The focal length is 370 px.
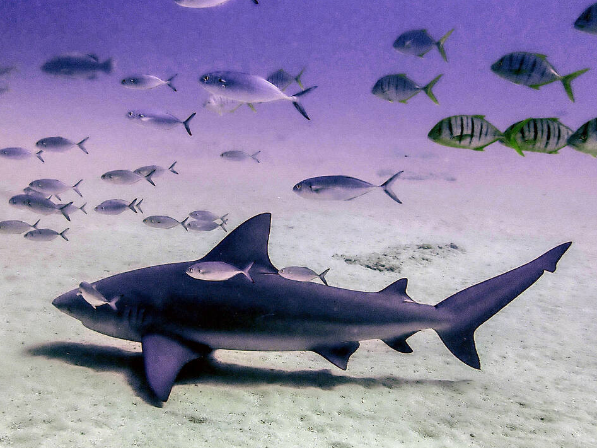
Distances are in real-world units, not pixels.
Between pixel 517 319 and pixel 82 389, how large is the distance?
5296 mm

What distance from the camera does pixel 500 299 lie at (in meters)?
3.08

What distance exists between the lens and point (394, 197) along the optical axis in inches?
143

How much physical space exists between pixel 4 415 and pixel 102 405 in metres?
0.51

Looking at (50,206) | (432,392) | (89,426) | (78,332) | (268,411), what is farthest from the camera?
(50,206)

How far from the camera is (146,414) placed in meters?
2.43

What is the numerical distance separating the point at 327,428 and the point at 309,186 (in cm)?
265

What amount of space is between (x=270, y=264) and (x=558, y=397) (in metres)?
2.74

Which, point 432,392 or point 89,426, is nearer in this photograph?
point 89,426

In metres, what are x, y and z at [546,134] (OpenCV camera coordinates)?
(1.80, -0.65, 2.68)

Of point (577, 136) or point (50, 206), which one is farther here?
point (50, 206)

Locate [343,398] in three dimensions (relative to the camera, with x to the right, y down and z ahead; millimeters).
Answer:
(361, 1407, 2980)

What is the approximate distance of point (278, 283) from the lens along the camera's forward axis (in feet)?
10.1

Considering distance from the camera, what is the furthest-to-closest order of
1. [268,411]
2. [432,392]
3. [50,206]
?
[50,206]
[432,392]
[268,411]

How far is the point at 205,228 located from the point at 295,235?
2.89 metres

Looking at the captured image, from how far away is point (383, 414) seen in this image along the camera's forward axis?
2765 mm

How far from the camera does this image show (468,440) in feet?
8.08

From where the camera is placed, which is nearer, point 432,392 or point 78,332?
point 432,392

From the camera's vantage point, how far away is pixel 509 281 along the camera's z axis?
3.08 meters

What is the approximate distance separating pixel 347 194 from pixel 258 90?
5.16 ft

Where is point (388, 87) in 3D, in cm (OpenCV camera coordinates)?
(120, -182, 494)

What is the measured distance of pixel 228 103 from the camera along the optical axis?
5.97 meters

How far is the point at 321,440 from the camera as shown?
2348 mm
